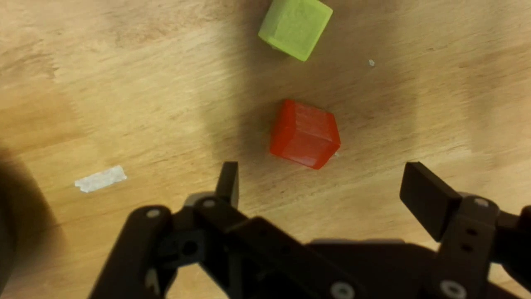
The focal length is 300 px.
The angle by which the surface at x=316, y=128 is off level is 74°.
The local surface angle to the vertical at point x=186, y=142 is 90°.
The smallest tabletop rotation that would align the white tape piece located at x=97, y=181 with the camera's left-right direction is 20°.
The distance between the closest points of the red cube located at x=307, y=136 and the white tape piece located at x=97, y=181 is 0.117 meters.
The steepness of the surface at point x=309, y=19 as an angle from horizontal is 4°.
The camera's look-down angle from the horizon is 70°.
